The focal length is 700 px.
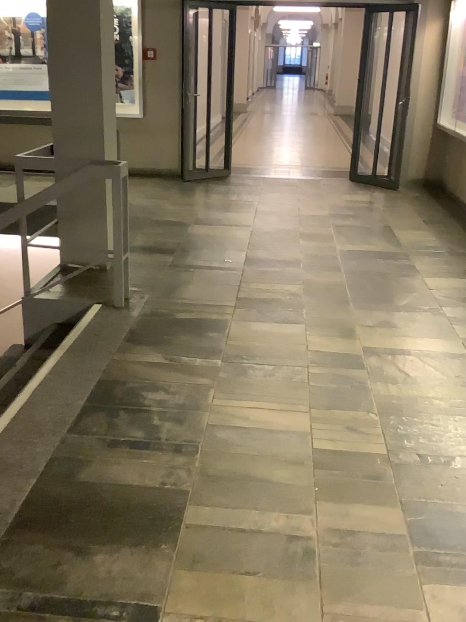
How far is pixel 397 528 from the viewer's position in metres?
2.41

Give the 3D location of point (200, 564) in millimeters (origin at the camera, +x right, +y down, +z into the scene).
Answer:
(-102, 800, 2205)

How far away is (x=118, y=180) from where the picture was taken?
4.43 m

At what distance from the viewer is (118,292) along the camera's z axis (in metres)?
4.44

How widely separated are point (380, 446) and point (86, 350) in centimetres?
167

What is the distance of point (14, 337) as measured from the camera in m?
4.57

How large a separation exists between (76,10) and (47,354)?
7.80ft

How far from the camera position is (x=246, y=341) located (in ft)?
13.0

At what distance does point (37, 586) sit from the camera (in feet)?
6.78

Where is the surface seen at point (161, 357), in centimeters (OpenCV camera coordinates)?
(-38, 25, 372)

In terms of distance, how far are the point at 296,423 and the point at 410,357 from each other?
3.38 feet

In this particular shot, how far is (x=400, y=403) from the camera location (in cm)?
330

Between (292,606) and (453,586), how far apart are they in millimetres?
506

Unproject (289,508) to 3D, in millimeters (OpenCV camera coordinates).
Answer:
(201, 706, 2502)

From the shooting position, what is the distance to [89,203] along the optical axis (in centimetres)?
438

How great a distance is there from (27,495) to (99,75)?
3.22 metres

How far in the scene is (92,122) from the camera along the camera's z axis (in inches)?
189

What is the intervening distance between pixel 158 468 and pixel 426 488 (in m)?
1.02
